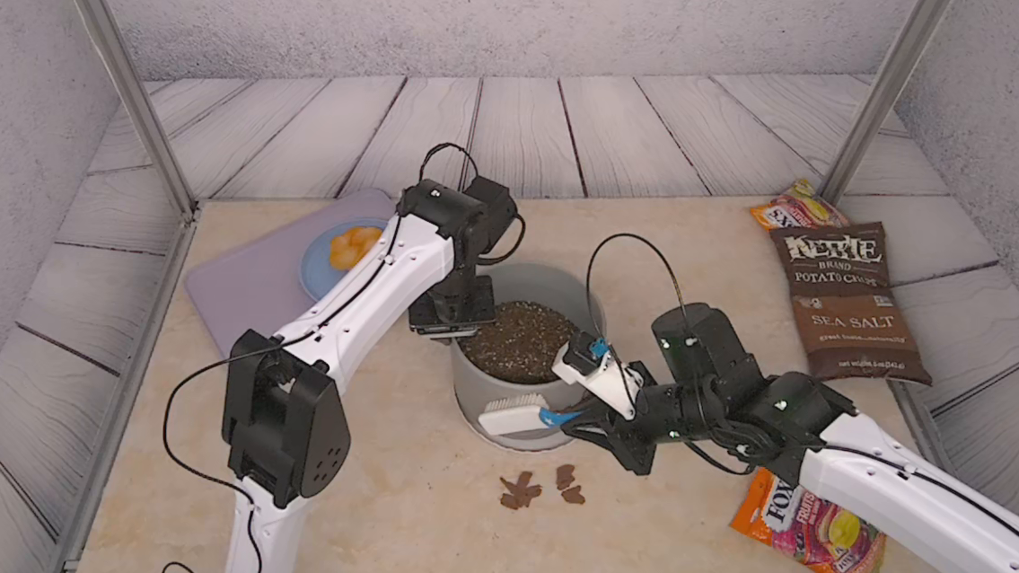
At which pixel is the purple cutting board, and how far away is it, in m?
(242, 289), 1.124 m
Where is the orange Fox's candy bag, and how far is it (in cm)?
(802, 208), 117.7 cm
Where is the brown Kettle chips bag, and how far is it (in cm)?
(848, 321), 103.4 cm
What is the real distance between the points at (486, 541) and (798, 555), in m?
0.378
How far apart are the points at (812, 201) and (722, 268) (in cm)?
22.5
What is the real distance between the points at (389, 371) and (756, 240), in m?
0.669
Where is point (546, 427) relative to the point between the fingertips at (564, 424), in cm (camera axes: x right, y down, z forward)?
-1.8, 0.8, 1.7
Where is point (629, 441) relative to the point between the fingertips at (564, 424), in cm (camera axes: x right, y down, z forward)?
5.1, -0.7, -9.3
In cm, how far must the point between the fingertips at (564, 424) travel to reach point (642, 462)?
10.8
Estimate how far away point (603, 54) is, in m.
1.046
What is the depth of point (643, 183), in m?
1.252
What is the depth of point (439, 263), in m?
0.625
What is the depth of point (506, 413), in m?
0.815
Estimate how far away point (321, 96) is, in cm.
110.7
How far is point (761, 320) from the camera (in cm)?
106.7
